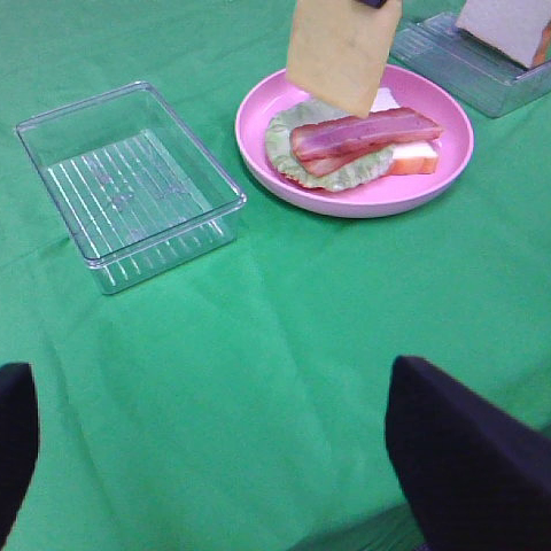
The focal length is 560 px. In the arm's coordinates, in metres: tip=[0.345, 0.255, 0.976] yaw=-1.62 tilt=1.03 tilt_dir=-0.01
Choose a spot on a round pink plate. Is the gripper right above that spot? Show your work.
Round pink plate: at (387, 195)
Where the gripper would land: below the picture
Offset right in the picture ≈ 0.147 m
Offset up in the picture ≈ 0.293 m
Picture right, in the arm's axes = (cos(yaw), sin(yaw)) = (cos(-1.62), sin(-1.62)) = (-0.049, -0.999)
Picture up, in the arm's axes = (-sin(yaw), cos(yaw)) = (0.999, -0.049)
Move = offset right × picture right + offset up × picture up = 0.147 × (-0.049, -0.999) + 0.293 × (0.999, -0.049) = (0.286, -0.161) m
Target = tip + move = (0.345, 0.255) + (0.286, -0.161) = (0.631, 0.094) m
Length of the move = √(0.286² + (-0.161)²) = 0.328 m
Lined up (within 0.02 m)? 0.328 ≥ 0.02, so no
